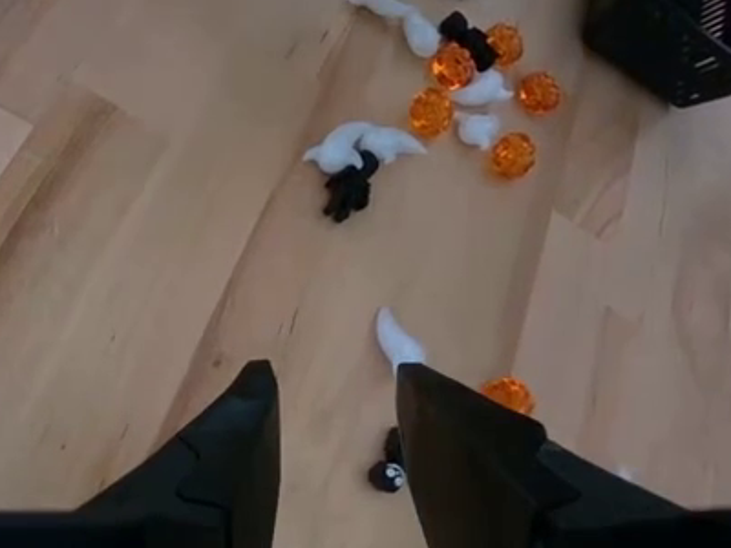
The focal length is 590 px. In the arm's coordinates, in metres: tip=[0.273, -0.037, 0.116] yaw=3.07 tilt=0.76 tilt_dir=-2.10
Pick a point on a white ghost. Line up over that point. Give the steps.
White ghost: pixel (487, 90)
Spot straight below the gripper: (194, 440)
Error right in the image: about 0.140 m
Error up in the image: about 0.178 m
Image right, in the arm's axes = (cos(yaw), sin(yaw)) = (cos(3.07), sin(3.07)) = (-0.997, 0.072)
Image up, in the arm's axes = (-sin(yaw), cos(yaw)) = (-0.072, -0.997)
Move = error right * image right + error up * image up = 0.140 * (-0.997, 0.072) + 0.178 * (-0.072, -0.997) = (-0.152, -0.167) m
New position = tip + move = (0.273, -0.037) + (-0.152, -0.167) = (0.121, -0.204) m
Distance to move = sqrt((-0.152)^2 + (-0.167)^2) = 0.226 m
Lined up before the move (within 0.02 m)? 0.226 >= 0.02, so no
